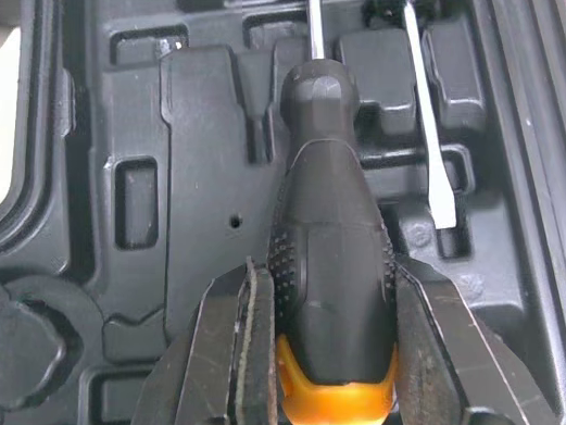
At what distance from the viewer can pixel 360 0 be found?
145 millimetres

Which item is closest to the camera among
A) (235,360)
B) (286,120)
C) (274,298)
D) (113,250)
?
(235,360)

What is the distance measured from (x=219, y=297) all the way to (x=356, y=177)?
0.04m

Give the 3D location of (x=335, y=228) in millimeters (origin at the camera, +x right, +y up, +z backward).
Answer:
(10, -3, -83)

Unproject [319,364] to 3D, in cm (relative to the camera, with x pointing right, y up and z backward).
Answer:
(0.7, -2.7, -7.5)

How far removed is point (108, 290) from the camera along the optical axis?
13.0 cm

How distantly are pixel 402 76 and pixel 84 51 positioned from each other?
0.349ft

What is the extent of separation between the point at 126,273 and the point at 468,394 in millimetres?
105

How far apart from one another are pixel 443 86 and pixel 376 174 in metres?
0.03

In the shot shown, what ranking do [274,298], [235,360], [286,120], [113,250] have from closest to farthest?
[235,360]
[274,298]
[286,120]
[113,250]

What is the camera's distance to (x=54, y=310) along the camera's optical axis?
127mm

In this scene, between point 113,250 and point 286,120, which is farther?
point 113,250

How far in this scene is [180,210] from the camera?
12.4 cm

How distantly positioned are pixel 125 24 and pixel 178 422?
0.14m

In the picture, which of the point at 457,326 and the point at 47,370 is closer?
the point at 457,326

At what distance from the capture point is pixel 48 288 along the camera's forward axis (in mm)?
129

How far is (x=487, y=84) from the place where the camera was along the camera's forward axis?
12.2 cm

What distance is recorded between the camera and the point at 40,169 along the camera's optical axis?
0.13 meters

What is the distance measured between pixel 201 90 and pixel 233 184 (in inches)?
1.27

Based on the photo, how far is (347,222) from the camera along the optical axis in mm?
84

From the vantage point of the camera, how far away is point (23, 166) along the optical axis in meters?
0.13

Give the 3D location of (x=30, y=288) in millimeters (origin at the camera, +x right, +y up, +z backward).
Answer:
(-76, -23, -129)

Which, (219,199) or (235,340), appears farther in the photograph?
(219,199)
